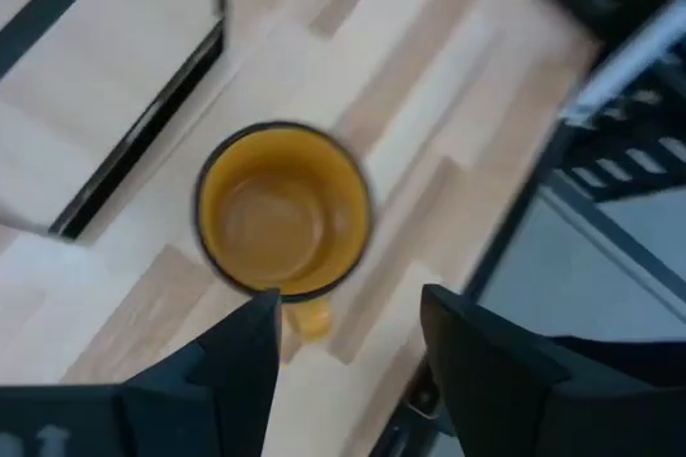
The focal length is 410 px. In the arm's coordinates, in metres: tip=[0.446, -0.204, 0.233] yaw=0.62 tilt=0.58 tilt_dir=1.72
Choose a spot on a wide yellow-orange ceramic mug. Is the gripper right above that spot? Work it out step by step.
Wide yellow-orange ceramic mug: pixel (281, 208)
Spot straight below the gripper: (243, 301)
Gap right in the picture ≈ 0.028 m
Gap up in the picture ≈ 0.075 m
Picture right, in the arm's axes = (cos(yaw), sin(yaw)) = (cos(0.62), sin(0.62)) = (0.814, 0.581)
Picture up, in the arm's axes = (-sin(yaw), cos(yaw)) = (-0.581, 0.814)
Move = gap right · picture right + gap up · picture up = 0.028 · (0.814, 0.581) + 0.075 · (-0.581, 0.814) = (-0.021, 0.077) m
Goal = tip + move = (0.446, -0.204) + (-0.021, 0.077) = (0.425, -0.127) m
Length of the move = √((-0.021)² + 0.077²) = 0.080 m
Lined up (within 0.02 m)? 0.080 ≥ 0.02, so no
